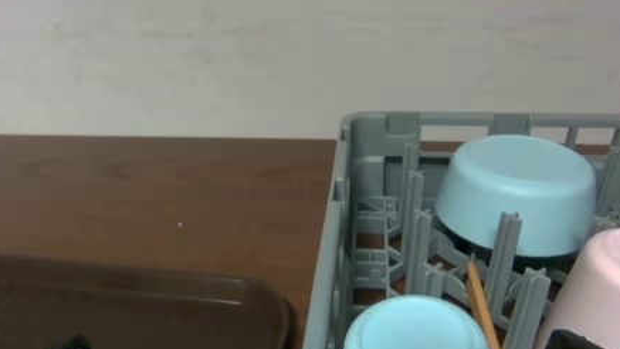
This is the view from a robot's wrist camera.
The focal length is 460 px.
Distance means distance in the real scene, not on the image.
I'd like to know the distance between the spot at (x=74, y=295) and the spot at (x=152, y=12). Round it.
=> 0.36 metres
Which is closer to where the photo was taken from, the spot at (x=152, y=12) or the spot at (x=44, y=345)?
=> the spot at (x=44, y=345)
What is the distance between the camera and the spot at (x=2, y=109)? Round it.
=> 0.66 metres
